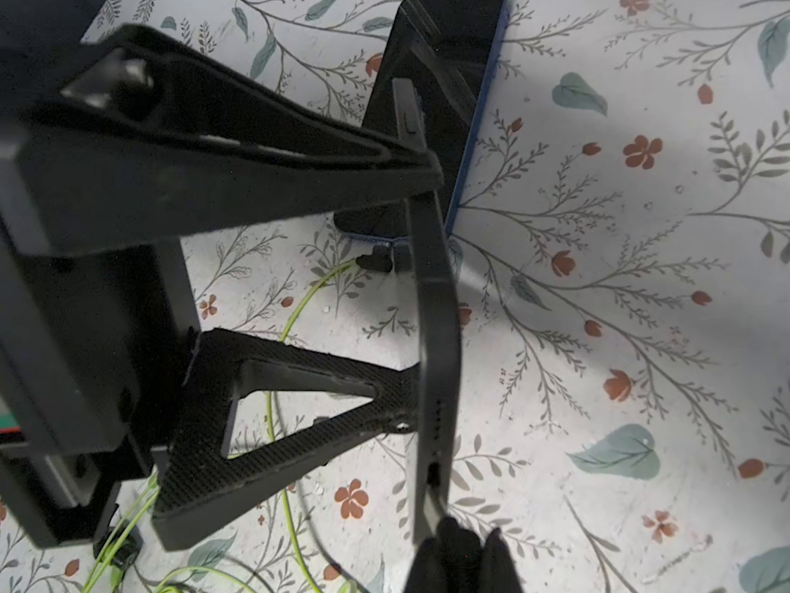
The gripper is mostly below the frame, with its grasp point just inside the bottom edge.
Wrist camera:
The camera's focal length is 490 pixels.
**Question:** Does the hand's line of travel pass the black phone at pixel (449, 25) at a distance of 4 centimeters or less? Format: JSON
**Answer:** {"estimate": false}

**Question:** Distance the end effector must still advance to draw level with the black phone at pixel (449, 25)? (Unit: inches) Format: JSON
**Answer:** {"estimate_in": 10}

